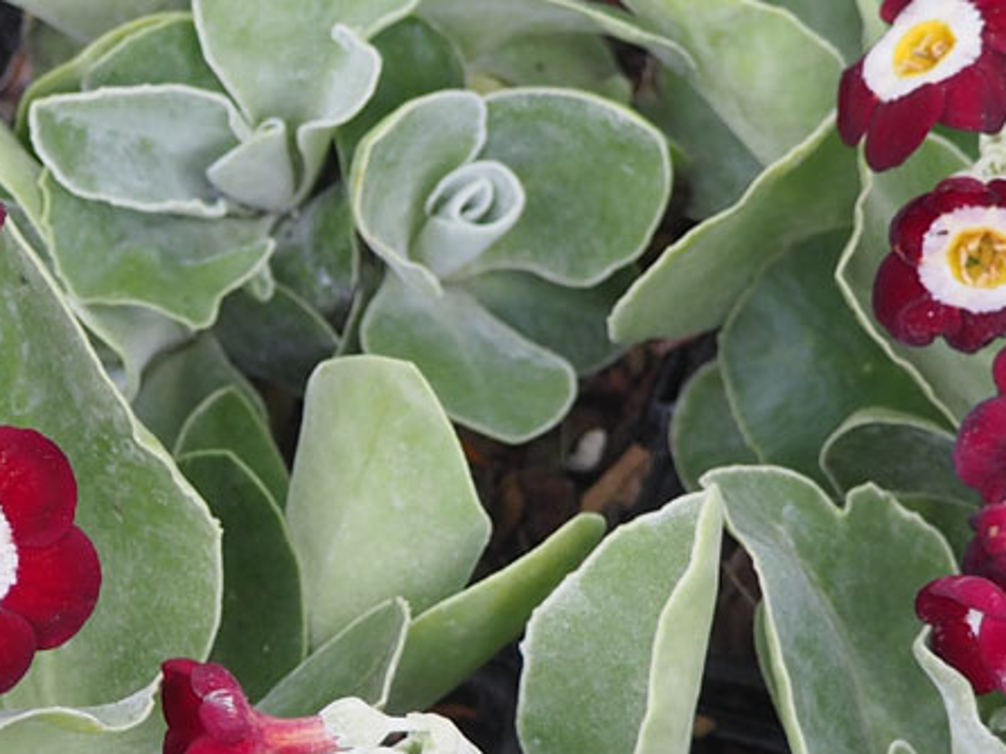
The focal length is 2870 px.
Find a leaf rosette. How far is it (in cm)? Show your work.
Position in the image: (506, 242)
Endpoints: (461, 423), (542, 89)
Size in pixels = sqrt((542 - 461)**2 + (423 - 89)**2) = 344 px
Physical size ~ 4.3 cm
Distance = focal length * physical size / size in pixels = 2870 * 4.3 / 344 = 35.9 cm
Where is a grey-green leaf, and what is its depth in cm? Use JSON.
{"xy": [846, 658], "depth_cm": 31.2}
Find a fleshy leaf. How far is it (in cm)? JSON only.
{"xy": [98, 452], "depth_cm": 30.1}
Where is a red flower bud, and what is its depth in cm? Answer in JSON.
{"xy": [224, 746], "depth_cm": 26.1}
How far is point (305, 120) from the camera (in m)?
0.358
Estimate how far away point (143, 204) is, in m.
0.347
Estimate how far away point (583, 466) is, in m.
0.397
